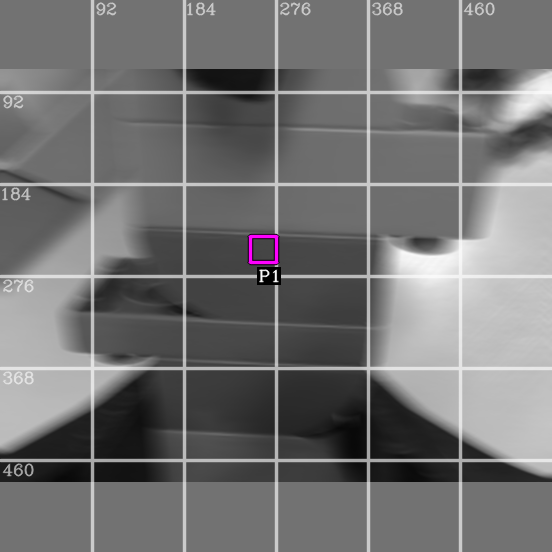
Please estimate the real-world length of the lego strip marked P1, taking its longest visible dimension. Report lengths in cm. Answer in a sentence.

The true length of the lego strip marked P1, not its pixel size, is 4.6 cm.

